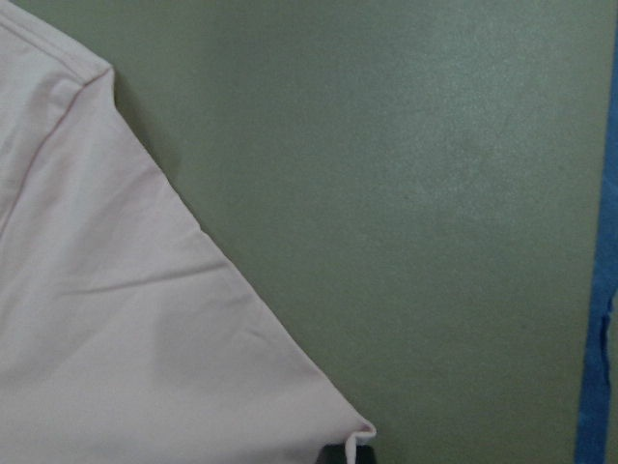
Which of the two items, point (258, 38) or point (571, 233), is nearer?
point (571, 233)

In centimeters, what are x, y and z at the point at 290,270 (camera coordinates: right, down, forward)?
(-0.8, 1.5, 17.3)

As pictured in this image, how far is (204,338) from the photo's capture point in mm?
170

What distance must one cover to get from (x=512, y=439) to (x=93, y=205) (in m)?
0.183

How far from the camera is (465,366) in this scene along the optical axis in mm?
161

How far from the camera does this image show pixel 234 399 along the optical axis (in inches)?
6.49

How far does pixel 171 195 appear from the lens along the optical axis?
7.21 inches

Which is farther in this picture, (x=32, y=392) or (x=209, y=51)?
(x=209, y=51)

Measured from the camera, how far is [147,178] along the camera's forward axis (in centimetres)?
18.6

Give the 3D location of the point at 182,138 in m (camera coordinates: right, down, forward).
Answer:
(-0.054, -0.039, 0.189)

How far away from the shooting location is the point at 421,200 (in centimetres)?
17.4

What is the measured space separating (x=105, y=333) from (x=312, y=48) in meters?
0.144

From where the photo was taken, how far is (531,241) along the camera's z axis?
167 millimetres

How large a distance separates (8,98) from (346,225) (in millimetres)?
162

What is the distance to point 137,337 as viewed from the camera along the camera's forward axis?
0.566ft

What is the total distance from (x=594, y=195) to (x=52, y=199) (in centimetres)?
21.7

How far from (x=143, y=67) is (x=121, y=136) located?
1.33 inches

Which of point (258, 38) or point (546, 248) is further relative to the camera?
point (258, 38)

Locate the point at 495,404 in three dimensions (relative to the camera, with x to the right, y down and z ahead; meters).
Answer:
(0.065, 0.061, 0.157)

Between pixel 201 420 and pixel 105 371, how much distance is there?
1.65 inches

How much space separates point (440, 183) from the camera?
0.574 ft
